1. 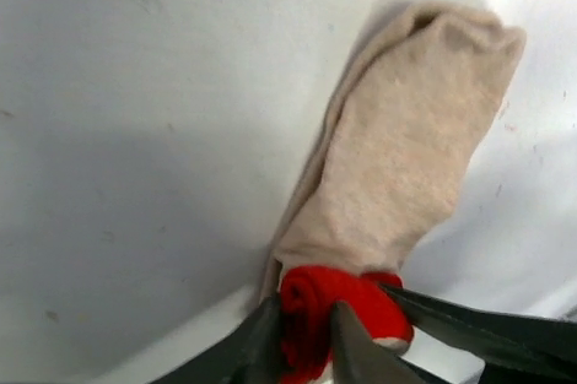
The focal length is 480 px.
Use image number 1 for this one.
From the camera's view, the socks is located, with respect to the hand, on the right.
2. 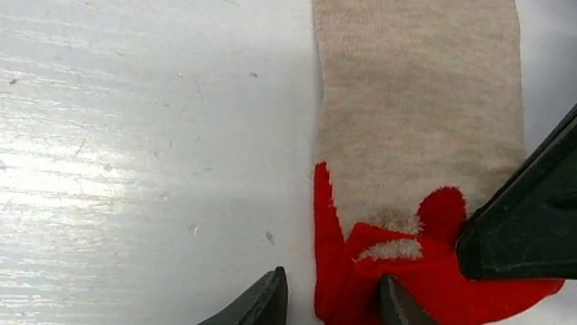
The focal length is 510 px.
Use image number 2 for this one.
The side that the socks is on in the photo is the right.
